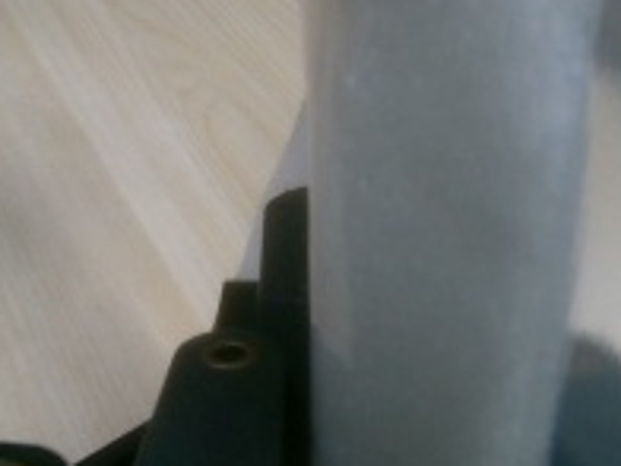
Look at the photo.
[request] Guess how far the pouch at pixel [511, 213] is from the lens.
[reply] I'd estimate 2.1 inches.
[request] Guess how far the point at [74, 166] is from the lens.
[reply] I'd estimate 9.6 inches.
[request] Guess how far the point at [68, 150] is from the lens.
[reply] I'd estimate 9.8 inches.
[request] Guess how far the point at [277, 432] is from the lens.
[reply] I'd estimate 2.6 inches.
